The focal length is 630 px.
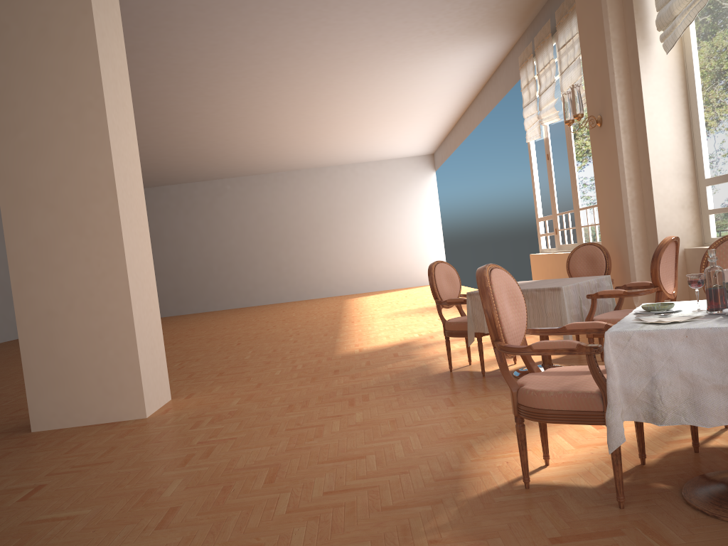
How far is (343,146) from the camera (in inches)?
642

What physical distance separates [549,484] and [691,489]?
525 mm

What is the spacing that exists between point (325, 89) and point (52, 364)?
290 inches

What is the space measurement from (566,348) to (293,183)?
57.8ft

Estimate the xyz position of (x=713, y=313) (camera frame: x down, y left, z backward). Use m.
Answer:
(0.11, -1.21, -2.18)

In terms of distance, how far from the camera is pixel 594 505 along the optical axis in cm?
236

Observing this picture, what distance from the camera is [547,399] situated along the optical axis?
240cm

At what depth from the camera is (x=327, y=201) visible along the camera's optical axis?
19.4 m

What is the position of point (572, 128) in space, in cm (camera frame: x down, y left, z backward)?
(-180, -246, -743)

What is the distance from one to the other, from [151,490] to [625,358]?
2.33 m

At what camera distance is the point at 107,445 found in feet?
13.7

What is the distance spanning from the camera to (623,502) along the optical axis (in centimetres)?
229

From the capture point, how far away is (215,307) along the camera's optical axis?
63.9 ft

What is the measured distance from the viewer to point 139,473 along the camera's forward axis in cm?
344

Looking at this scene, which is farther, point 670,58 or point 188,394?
point 188,394

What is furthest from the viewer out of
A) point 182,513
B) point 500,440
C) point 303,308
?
point 303,308

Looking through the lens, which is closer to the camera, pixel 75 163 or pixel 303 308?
pixel 75 163

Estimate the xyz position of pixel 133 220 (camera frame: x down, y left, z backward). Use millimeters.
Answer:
(-486, 1869, -5108)

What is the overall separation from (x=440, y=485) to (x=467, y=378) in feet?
7.31

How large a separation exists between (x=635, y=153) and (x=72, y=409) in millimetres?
4894

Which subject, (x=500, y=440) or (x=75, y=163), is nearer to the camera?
(x=500, y=440)

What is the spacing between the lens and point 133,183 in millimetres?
5217

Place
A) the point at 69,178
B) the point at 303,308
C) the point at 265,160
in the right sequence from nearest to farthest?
1. the point at 69,178
2. the point at 303,308
3. the point at 265,160
